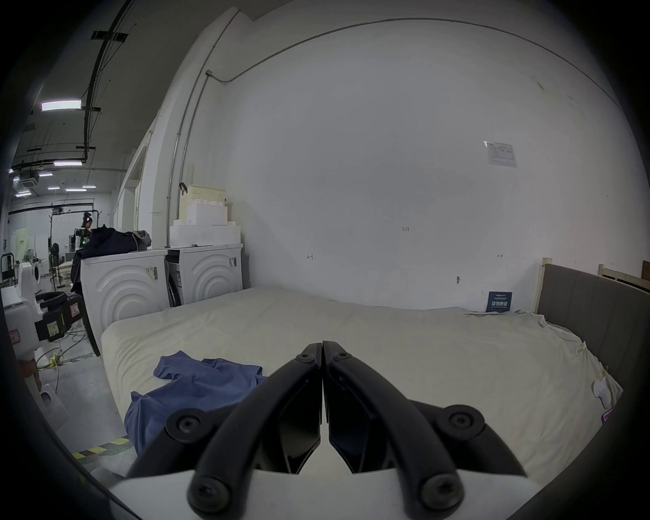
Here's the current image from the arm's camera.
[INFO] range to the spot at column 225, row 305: 99.0 centimetres
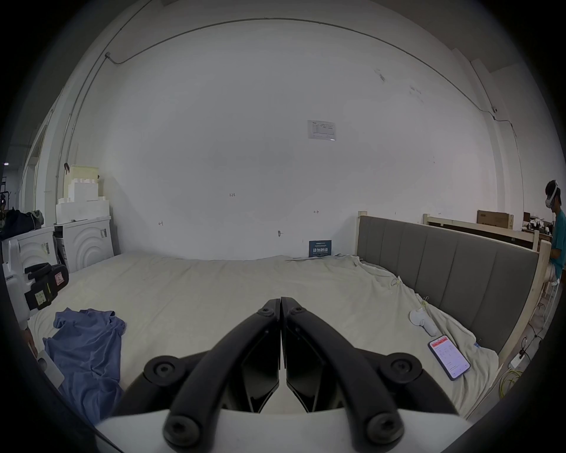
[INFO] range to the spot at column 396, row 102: 110.9 centimetres
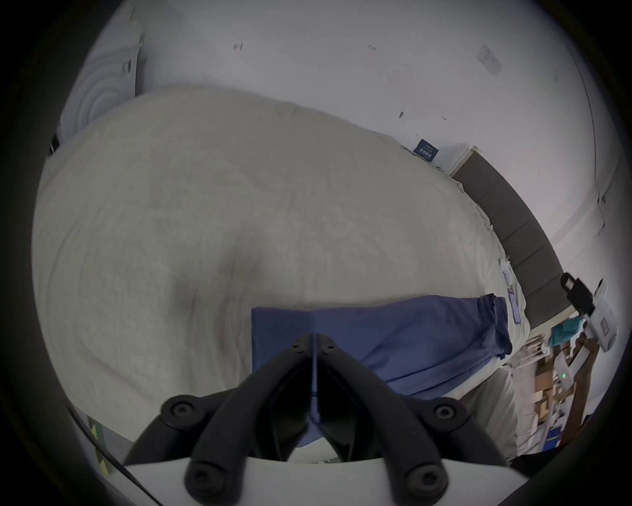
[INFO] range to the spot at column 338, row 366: 7.3 centimetres
